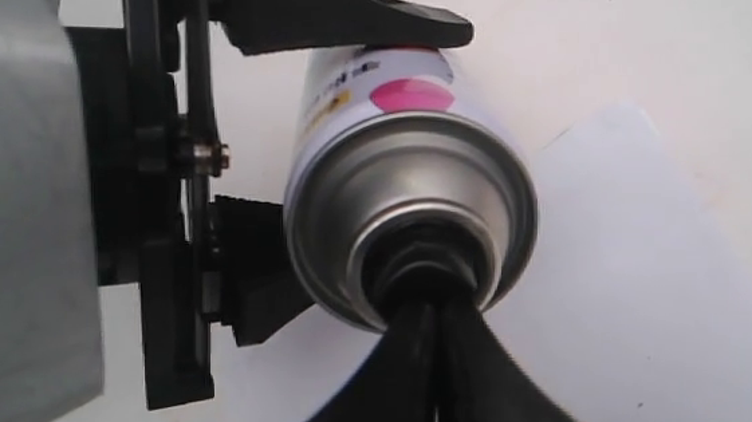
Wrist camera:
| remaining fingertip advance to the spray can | 28 mm |
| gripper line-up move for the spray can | 6 mm left, then 30 mm up |
